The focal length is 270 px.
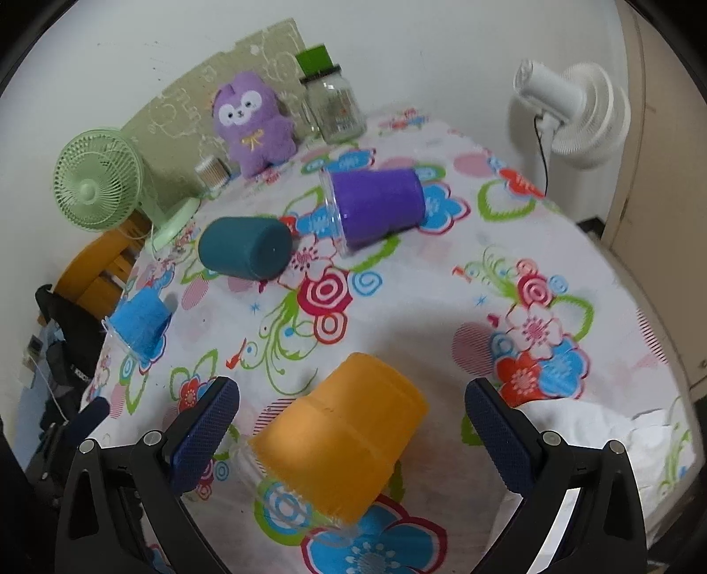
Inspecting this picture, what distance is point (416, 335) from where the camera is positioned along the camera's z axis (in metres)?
0.178

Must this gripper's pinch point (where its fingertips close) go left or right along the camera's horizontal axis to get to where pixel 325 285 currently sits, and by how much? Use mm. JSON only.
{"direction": "left", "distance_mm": 23}

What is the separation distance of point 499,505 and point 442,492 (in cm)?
3.5

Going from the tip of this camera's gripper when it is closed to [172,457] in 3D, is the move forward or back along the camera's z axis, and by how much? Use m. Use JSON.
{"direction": "back", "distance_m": 0.073}

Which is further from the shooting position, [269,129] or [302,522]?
[269,129]

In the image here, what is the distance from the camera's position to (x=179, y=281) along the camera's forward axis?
341 millimetres

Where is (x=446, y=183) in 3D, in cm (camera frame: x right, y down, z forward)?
(10.2, -12.7, 26.2)

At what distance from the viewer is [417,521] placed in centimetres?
11.0

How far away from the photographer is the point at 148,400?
232 millimetres

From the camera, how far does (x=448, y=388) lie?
150 mm

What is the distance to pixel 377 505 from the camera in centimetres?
12.3

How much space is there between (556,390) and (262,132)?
542 millimetres

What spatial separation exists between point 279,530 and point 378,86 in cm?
70.3

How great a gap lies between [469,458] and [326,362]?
0.379 feet

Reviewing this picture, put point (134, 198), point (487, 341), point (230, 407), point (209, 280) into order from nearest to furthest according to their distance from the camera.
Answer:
point (230, 407) < point (487, 341) < point (209, 280) < point (134, 198)

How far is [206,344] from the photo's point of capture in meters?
0.244

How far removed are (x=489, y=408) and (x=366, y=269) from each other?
0.163m

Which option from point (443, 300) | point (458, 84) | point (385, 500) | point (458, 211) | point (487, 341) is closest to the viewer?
point (385, 500)

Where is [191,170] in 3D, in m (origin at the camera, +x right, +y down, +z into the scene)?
(-0.382, -0.314, 0.512)

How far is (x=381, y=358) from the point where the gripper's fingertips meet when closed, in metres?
0.052

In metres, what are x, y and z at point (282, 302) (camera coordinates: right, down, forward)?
(-0.061, 0.000, 0.238)

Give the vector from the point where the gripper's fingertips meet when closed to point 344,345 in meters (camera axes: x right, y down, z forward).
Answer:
(-0.006, -0.006, 0.063)

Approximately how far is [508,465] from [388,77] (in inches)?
25.67

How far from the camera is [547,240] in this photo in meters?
0.180

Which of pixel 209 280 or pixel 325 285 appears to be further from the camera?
pixel 209 280

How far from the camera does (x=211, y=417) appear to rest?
0.081 meters

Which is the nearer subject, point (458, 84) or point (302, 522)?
point (302, 522)
